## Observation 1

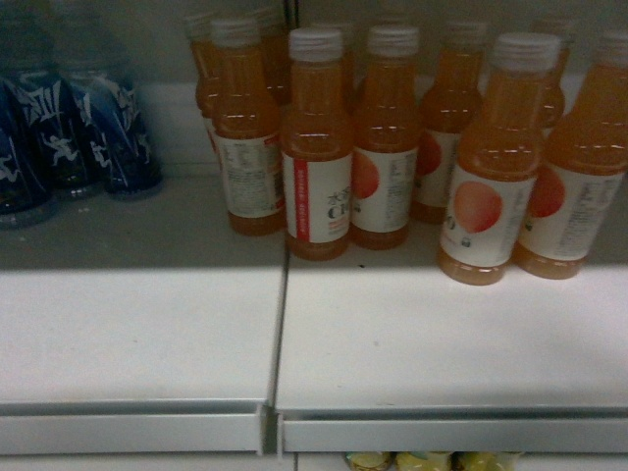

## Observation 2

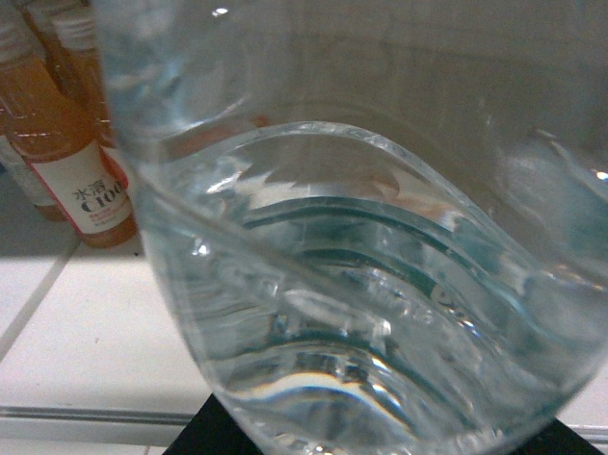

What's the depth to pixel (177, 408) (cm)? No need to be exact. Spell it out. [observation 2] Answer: Twenty-seven centimetres
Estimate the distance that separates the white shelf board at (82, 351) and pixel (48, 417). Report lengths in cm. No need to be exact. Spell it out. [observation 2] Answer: Five centimetres
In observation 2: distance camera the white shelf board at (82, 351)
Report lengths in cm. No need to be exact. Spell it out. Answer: Thirty-one centimetres
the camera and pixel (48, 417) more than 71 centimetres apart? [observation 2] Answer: No
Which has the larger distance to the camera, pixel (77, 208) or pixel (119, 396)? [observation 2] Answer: Pixel (77, 208)
